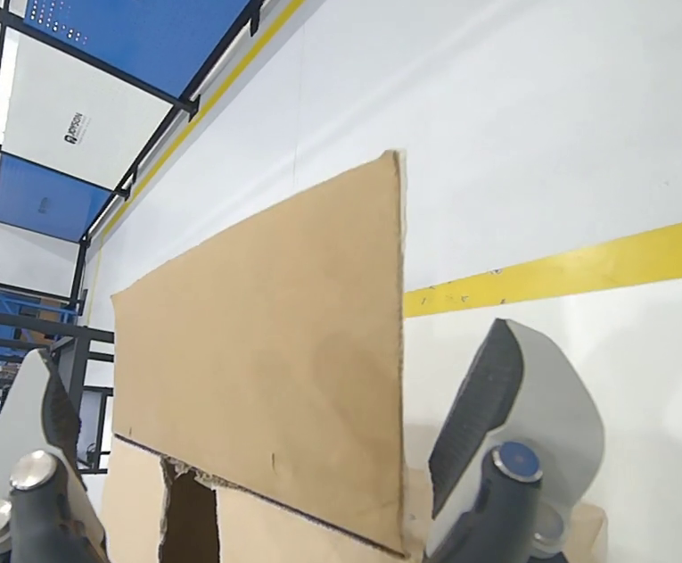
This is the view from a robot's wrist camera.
Input: Along the viewing direction, how far away is pixel (x=587, y=249) (centimetres)?
Output: The camera is separated from pixel (x=587, y=249) by 83.1 cm.
Input: Pixel (x=484, y=540) from pixel (x=479, y=251), distance (centimetres)?
Output: The distance separating pixel (x=484, y=540) and pixel (x=479, y=251) is roughly 96.5 cm.
Input: Estimate depth: pixel (x=673, y=403). Give it in centimetres.
Output: From the look of it, pixel (x=673, y=403) is 21.2 cm from the camera.
Input: is pixel (x=479, y=14) more distant from the lens than pixel (x=484, y=540)
Output: yes
Input: Tell me how far into the scene pixel (x=479, y=251) sits, measured from the camera. Give it in centimetres.
Output: Pixel (x=479, y=251) is at a depth of 98.8 cm.
Input: which one is more distant pixel (x=118, y=514) or pixel (x=474, y=12)
Output: Of pixel (x=118, y=514) and pixel (x=474, y=12), the more distant from the viewpoint is pixel (x=474, y=12).
